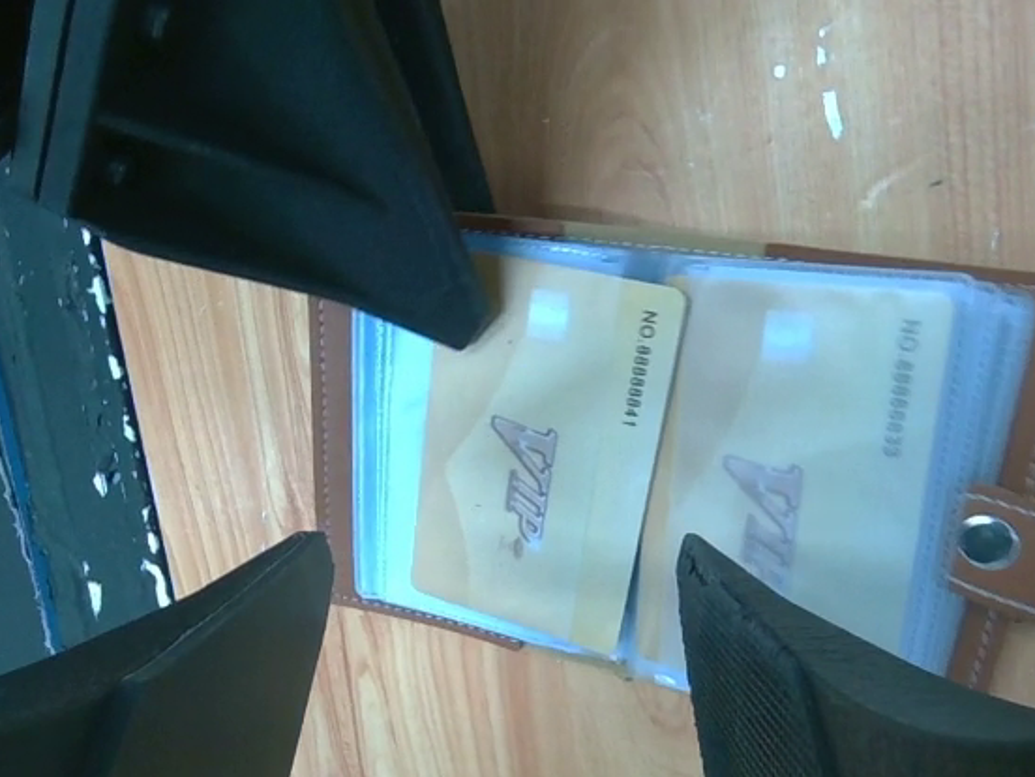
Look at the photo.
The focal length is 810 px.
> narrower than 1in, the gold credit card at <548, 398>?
no
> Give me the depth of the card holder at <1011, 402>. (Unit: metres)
Its depth is about 0.145m.
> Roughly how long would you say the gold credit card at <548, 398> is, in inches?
close to 3.3in
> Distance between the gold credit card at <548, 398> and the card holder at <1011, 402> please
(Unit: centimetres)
Roughly 8.8cm.
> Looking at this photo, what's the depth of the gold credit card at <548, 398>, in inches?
The depth is 6.8in.
